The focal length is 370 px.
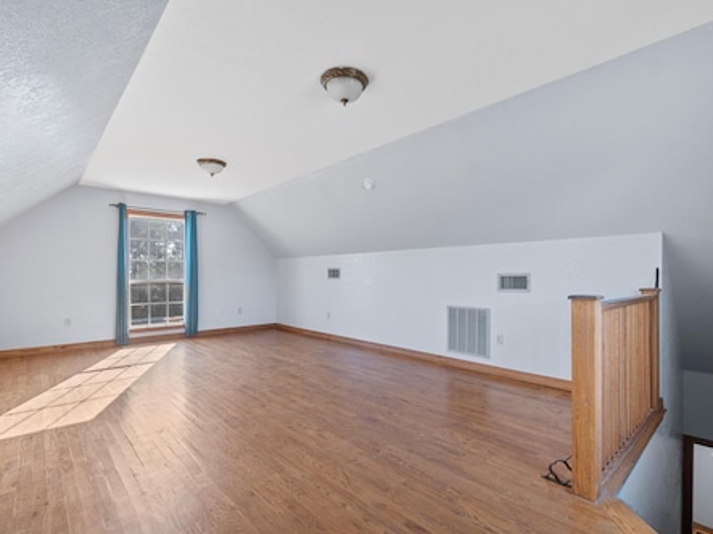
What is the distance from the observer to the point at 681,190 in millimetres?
2510

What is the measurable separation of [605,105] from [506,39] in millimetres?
934

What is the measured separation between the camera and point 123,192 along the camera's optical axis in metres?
5.86

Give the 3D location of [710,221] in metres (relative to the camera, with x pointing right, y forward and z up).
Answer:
(2.66, 2.59, 0.35)

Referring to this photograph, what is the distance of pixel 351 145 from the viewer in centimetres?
346

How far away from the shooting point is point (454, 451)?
7.75ft

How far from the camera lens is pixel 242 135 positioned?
3.32 metres

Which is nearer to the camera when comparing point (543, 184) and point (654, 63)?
point (654, 63)

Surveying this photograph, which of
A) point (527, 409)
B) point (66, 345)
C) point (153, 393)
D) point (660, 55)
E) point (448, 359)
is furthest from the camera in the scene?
point (66, 345)

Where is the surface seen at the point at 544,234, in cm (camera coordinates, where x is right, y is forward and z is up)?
(190, 356, 33)

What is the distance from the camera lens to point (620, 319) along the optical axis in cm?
213

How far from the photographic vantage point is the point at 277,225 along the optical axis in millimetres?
6316

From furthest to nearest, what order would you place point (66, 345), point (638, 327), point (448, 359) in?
point (66, 345), point (448, 359), point (638, 327)

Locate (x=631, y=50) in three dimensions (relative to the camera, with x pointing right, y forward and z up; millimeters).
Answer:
(1527, 1926, 1196)

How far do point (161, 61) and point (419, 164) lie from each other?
218 cm

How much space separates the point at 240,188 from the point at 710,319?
5679 millimetres

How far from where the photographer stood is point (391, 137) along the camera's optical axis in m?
3.23

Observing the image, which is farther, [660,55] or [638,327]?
[638,327]

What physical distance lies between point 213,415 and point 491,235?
3.18 meters

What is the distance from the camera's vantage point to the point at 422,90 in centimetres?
241

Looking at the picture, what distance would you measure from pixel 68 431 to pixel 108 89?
7.90 feet

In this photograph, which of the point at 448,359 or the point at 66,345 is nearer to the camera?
the point at 448,359

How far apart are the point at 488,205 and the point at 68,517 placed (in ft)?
12.0
